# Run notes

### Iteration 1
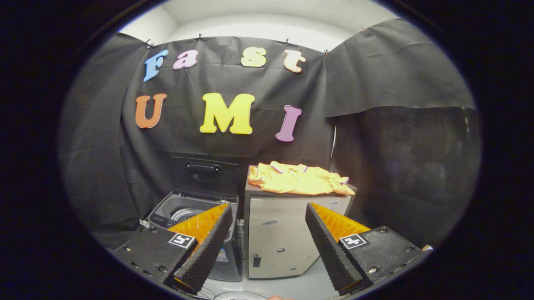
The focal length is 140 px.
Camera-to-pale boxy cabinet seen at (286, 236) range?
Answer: ~16.6 inches
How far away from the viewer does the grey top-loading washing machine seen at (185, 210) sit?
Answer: ~23.6 inches
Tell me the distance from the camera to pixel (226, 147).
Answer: ~37.1 inches
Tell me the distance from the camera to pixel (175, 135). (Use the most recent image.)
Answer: ~34.3 inches
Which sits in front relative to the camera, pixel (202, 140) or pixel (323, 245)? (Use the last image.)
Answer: pixel (323, 245)

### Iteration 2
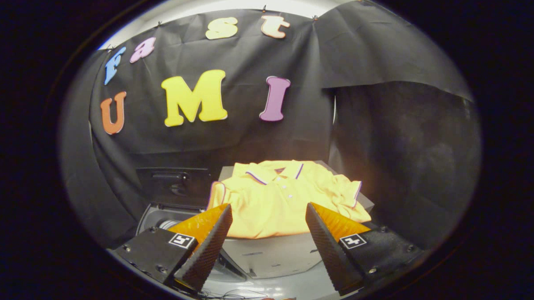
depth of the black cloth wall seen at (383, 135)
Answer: ~17.3 inches
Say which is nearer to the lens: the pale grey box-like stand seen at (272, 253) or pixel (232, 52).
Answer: the pale grey box-like stand seen at (272, 253)
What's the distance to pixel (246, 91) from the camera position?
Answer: ~26.6 inches
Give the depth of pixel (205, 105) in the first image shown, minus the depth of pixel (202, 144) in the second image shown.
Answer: 5.7 inches
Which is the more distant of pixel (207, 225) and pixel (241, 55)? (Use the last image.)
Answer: pixel (241, 55)

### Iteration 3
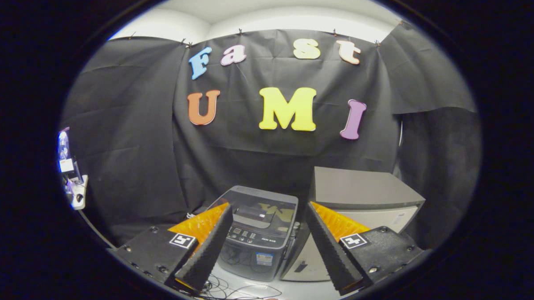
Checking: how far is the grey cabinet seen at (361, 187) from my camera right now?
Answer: ~13.8 inches
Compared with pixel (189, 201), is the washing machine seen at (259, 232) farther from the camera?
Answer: nope
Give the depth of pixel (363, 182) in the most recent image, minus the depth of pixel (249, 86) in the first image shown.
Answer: -20.0 inches
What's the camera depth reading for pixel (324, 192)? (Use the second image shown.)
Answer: ~11.9 inches
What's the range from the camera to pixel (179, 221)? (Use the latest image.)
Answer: ~42.8 inches
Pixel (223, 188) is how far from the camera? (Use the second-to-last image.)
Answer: ~12.1 inches
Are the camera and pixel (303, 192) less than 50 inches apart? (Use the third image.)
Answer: yep
